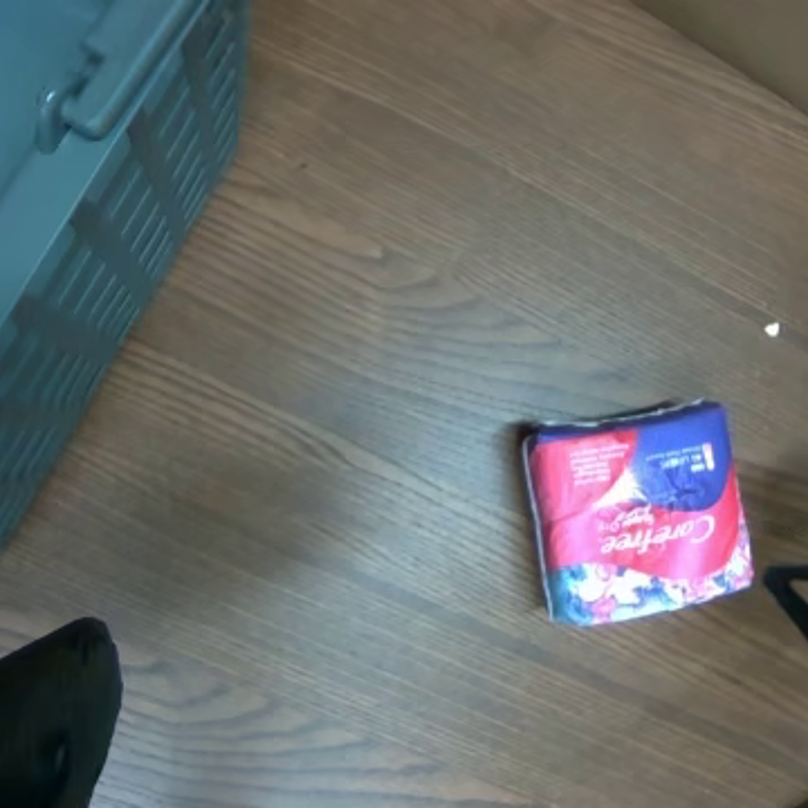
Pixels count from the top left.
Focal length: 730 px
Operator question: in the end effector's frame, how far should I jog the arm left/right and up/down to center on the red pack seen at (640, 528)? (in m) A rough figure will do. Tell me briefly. You'd move 0.09 m right and 0.19 m down.
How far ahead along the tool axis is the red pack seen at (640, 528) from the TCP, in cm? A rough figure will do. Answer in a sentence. The forward offset of the red pack seen at (640, 528) from the gripper's fingertips along the gripper's axis is 30 cm.
